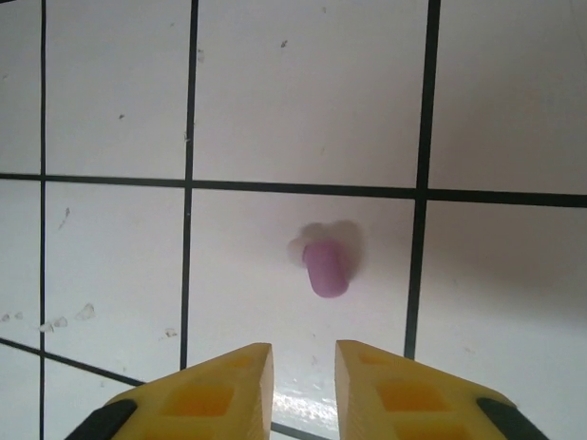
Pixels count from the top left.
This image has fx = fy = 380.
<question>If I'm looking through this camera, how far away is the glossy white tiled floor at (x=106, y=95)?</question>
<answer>about 18.6 centimeters</answer>
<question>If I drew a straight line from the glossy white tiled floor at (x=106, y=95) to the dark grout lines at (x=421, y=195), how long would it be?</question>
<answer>about 15.7 centimeters</answer>
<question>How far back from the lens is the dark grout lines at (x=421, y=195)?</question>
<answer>about 13.0 centimeters</answer>
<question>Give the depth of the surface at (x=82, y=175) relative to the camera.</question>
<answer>about 19.5 centimeters</answer>
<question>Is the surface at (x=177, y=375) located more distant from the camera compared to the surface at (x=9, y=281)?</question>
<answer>nope</answer>
